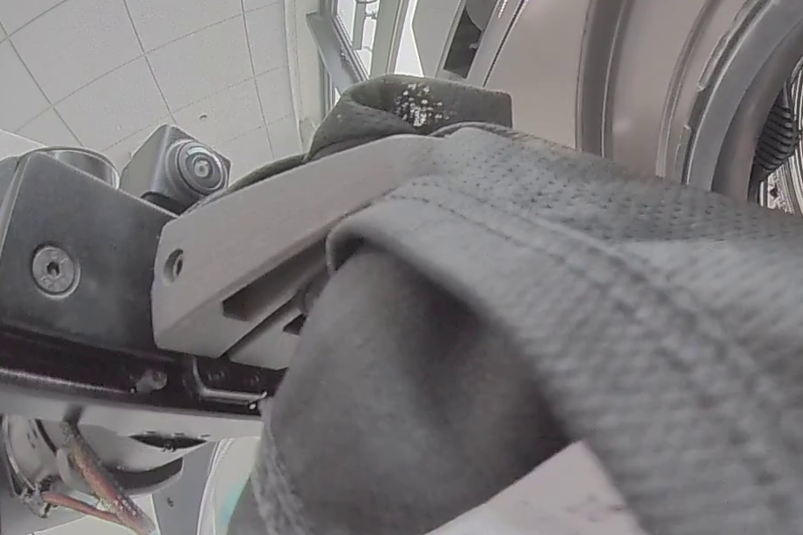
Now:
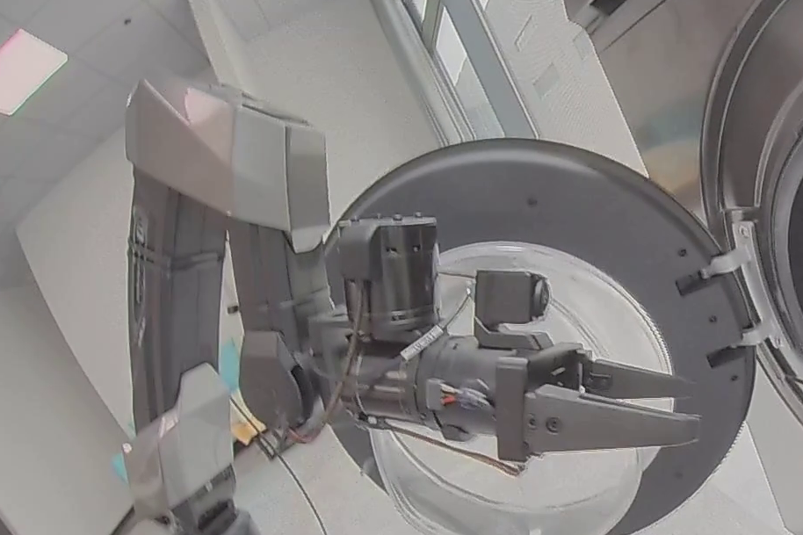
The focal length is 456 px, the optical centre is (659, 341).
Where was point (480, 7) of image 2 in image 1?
hidden
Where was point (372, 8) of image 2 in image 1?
hidden
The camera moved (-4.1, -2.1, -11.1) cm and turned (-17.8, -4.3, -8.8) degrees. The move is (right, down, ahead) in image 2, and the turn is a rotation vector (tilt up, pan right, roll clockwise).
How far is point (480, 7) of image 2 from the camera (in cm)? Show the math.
Match in image 1: hidden, so can't triangulate
Depth ≈ 203.9 cm
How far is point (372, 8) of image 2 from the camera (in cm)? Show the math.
Match in image 1: hidden, so can't triangulate
Depth ≈ 278.8 cm
